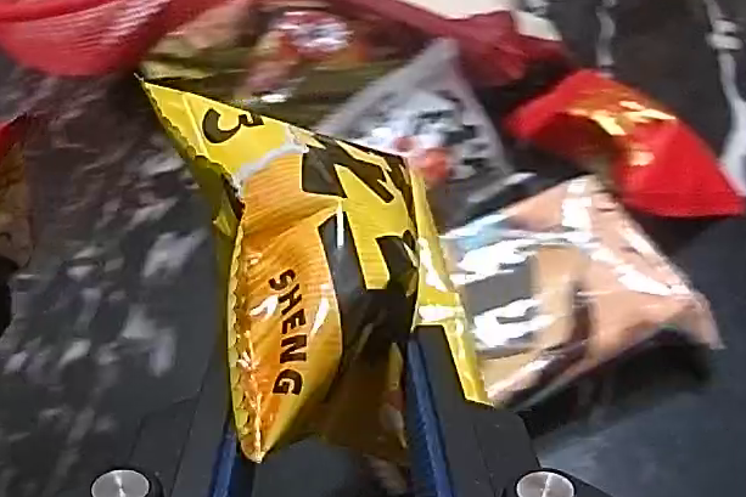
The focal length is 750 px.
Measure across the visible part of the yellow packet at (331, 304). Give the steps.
Physical size ≈ 5.9 cm
Opposite edges: (282, 123), (372, 455)
Size in the image = √((372 - 282)² + (455 - 123)²) = 344 px
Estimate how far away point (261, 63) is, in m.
0.23
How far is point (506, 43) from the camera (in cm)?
21.5
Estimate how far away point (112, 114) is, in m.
0.31
